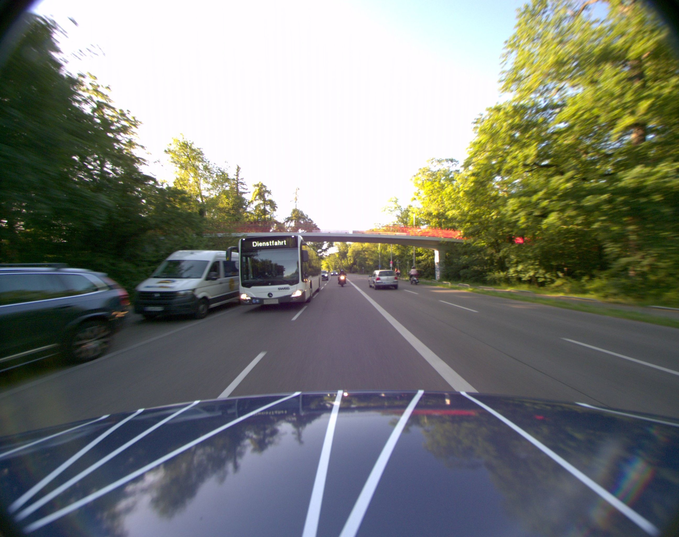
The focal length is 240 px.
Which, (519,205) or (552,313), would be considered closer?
(552,313)

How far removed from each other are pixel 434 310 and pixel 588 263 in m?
17.2

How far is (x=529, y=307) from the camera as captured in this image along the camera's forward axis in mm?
9052

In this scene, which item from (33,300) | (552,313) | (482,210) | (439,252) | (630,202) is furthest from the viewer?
(439,252)

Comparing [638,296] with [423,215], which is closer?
[638,296]

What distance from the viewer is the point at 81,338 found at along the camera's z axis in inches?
169

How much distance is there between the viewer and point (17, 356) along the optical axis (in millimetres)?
3450

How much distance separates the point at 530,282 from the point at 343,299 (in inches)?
674

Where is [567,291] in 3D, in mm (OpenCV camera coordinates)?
(13143, 1201, 13830)

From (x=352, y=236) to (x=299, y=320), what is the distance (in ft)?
71.0

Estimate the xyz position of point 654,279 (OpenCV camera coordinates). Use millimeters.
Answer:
(13361, 374, 10165)

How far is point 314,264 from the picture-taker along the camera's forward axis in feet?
47.1

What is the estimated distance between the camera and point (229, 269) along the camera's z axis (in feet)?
34.3

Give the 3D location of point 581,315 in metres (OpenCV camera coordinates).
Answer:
(7.50, 1.38, 7.43)

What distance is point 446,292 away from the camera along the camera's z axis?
48.0ft

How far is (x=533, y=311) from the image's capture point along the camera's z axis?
26.9 ft

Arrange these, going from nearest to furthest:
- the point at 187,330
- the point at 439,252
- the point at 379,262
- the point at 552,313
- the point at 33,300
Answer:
the point at 33,300
the point at 187,330
the point at 552,313
the point at 439,252
the point at 379,262

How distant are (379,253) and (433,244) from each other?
39.3 meters

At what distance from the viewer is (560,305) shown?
8.90m

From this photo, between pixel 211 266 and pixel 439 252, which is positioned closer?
pixel 211 266

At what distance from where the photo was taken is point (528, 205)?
1052 cm

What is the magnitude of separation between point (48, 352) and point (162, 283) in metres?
4.48

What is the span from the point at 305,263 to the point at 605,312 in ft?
32.7
